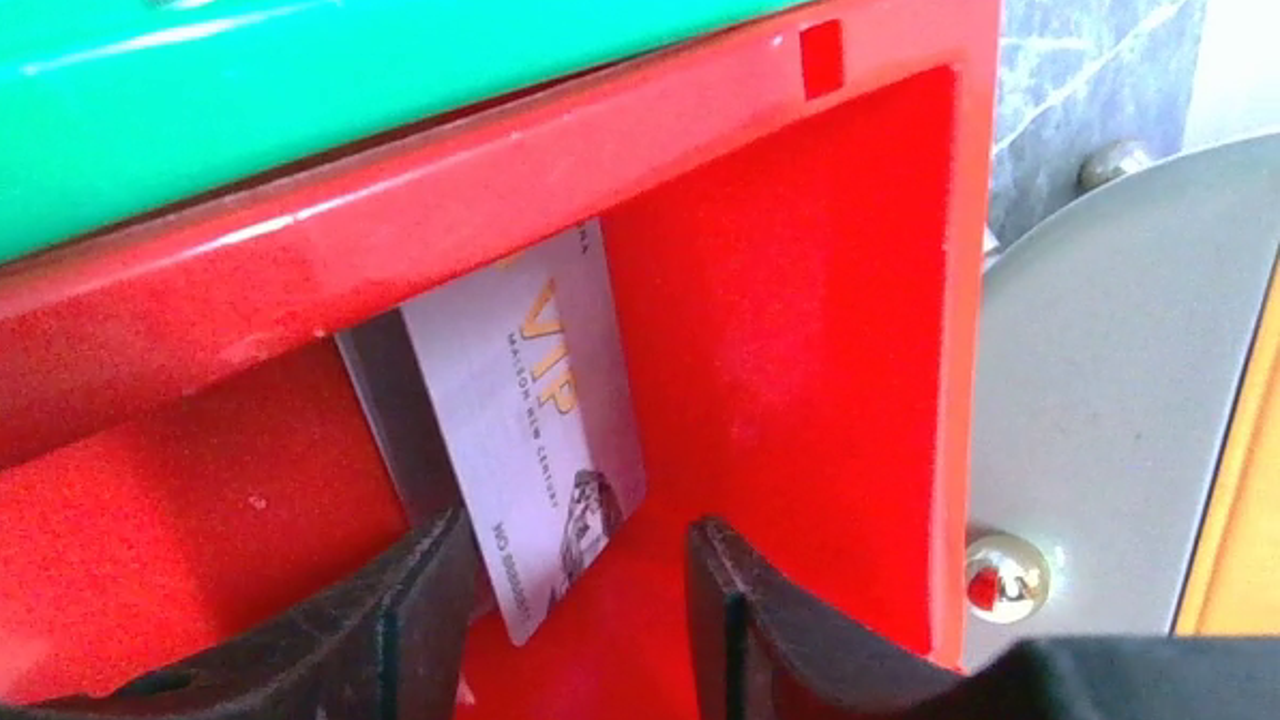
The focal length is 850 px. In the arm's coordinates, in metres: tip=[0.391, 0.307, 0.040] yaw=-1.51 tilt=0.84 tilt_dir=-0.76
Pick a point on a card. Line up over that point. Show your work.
Card: pixel (541, 442)
Going straight down, the gripper lands at: (526, 482)
Gap right in the image ≈ 0.003 m
Gap up in the image ≈ 0.007 m
Image right, in the arm's axes = (cos(yaw), sin(yaw)) = (cos(-1.51), sin(-1.51)) = (0.061, -0.998)
Image up, in the arm's axes = (-sin(yaw), cos(yaw)) = (0.998, 0.061)
Move = gap right × image right + gap up × image up = 0.003 × (0.061, -0.998) + 0.007 × (0.998, 0.061) = (0.007, -0.003) m
Target = tip + move = (0.391, 0.307) + (0.007, -0.003) = (0.398, 0.304) m
Length of the move = √(0.007² + (-0.003)²) = 0.008 m
Lined up before moving (within 0.02 m)? 0.008 < 0.02, so yes
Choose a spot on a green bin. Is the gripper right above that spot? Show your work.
Green bin: pixel (337, 67)
Going straight down, the gripper lands at: (526, 482)
Gap right in the image ≈ -0.060 m
Gap up in the image ≈ 0.070 m
Image right, in the arm's axes = (cos(yaw), sin(yaw)) = (cos(-1.51), sin(-1.51)) = (0.061, -0.998)
Image up, in the arm's axes = (-sin(yaw), cos(yaw)) = (0.998, 0.061)
Move = gap right × image right + gap up × image up = -0.060 × (0.061, -0.998) + 0.070 × (0.998, 0.061) = (0.066, 0.064) m
Target = tip + move = (0.391, 0.307) + (0.066, 0.064) = (0.457, 0.371) m
Length of the move = √(0.066² + 0.064²) = 0.092 m
Lined up (within 0.02 m)? 0.092 ≥ 0.02, so no
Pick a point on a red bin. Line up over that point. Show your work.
Red bin: pixel (830, 346)
Going straight down, the gripper lands at: (526, 482)
Gap right in the image ≈ 0.023 m
Gap up in the image ≈ 0.034 m
Image right, in the arm's axes = (cos(yaw), sin(yaw)) = (cos(-1.51), sin(-1.51)) = (0.061, -0.998)
Image up, in the arm's axes = (-sin(yaw), cos(yaw)) = (0.998, 0.061)
Move = gap right × image right + gap up × image up = 0.023 × (0.061, -0.998) + 0.034 × (0.998, 0.061) = (0.035, -0.021) m
Target = tip + move = (0.391, 0.307) + (0.035, -0.021) = (0.426, 0.286) m
Length of the move = √(0.035² + (-0.021)²) = 0.041 m
Lined up before moving (within 0.02 m)? 0.041 ≥ 0.02, so no
